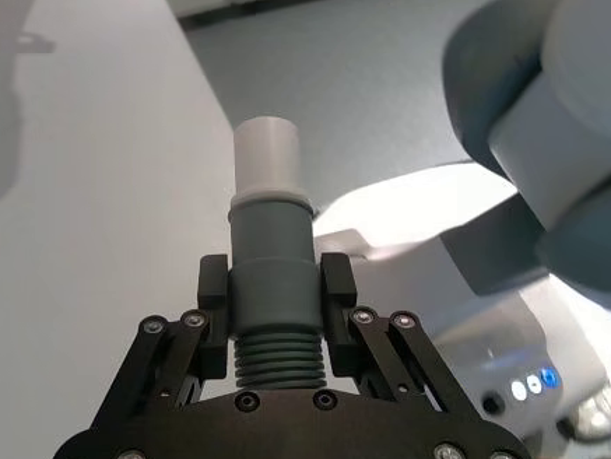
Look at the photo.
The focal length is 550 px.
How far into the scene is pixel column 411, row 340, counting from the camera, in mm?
155 mm
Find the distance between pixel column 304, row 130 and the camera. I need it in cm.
155 cm
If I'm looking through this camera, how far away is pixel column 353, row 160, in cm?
153 cm
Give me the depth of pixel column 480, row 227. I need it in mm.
813 mm
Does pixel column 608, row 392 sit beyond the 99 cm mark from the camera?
yes
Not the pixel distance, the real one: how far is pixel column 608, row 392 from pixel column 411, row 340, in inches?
58 in
